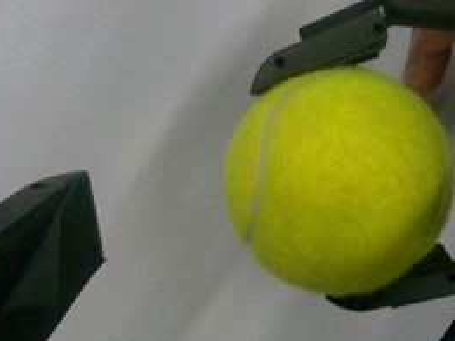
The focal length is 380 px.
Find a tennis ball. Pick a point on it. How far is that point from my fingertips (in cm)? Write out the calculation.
Where the fingertips would meet: pixel (284, 192), depth ≈ 10.8 cm
Tennis ball: pixel (339, 164), depth ≈ 8.8 cm
Forward = object depth - fingertip depth = 8.8 - 10.8 = -2.0 cm
Right of the fingertips ≈ 1.2 cm
Down from the fingertips ≈ -0.6 cm
Straight-line distance = √(forward² + right² + down²) = √((-2.0)² + 1.2² + (-0.6)²) = 2.4 cm
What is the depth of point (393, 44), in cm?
19.0
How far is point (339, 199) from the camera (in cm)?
8.9
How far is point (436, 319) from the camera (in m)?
0.212
